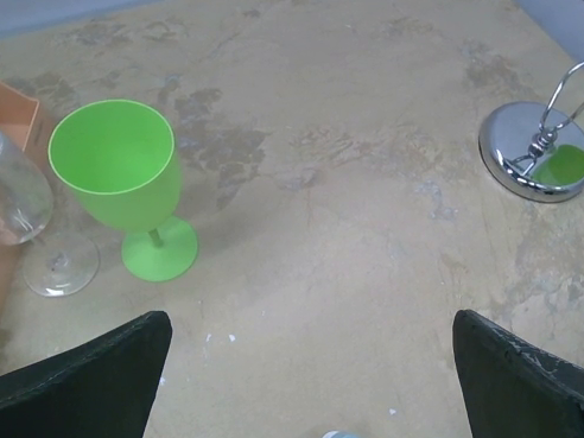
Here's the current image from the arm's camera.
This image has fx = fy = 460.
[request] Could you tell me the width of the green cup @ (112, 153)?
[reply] 2.9 in.
